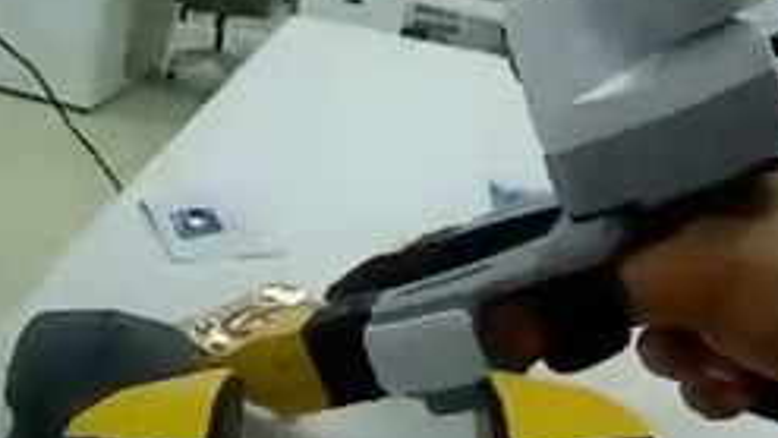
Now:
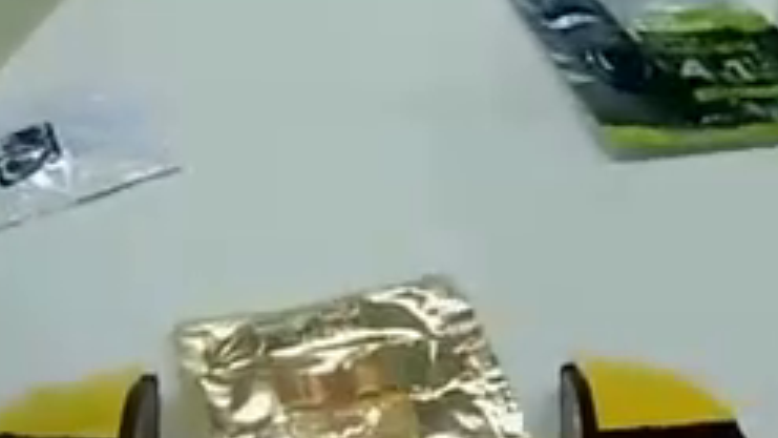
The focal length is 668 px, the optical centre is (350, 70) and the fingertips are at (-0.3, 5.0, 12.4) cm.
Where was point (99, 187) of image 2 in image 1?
[250, 251]
